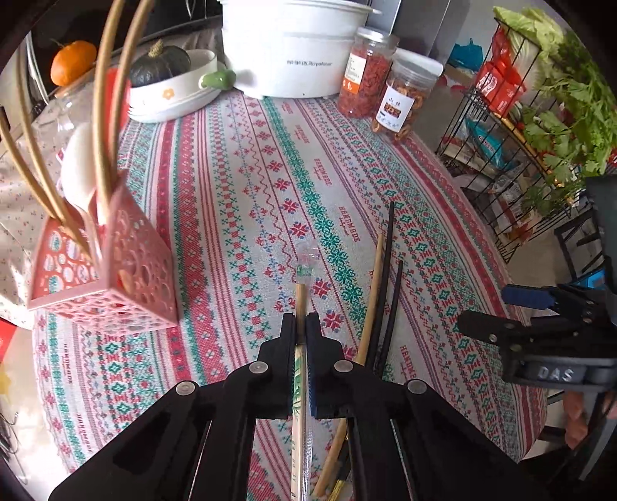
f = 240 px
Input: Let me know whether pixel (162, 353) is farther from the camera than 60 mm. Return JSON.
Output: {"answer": true}
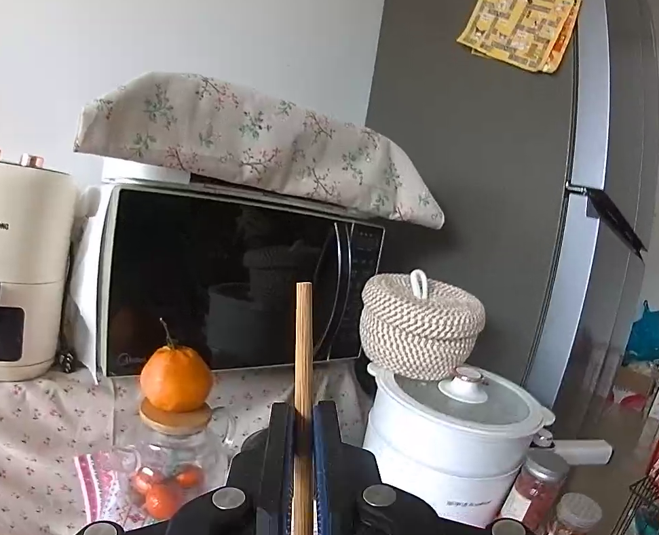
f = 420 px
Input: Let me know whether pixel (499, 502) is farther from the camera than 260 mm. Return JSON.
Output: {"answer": true}
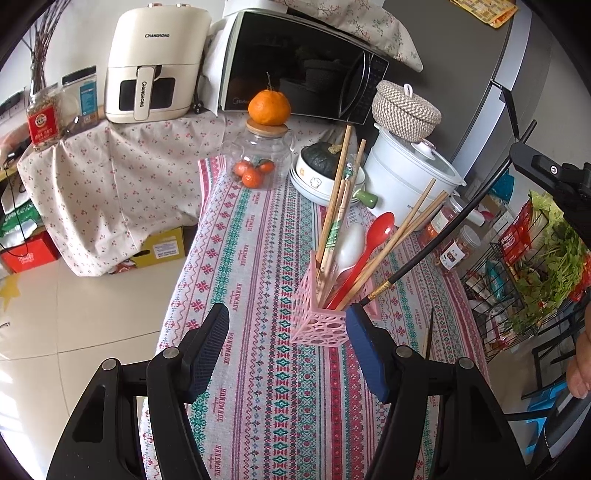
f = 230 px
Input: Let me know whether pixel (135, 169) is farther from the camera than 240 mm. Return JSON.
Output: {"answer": true}
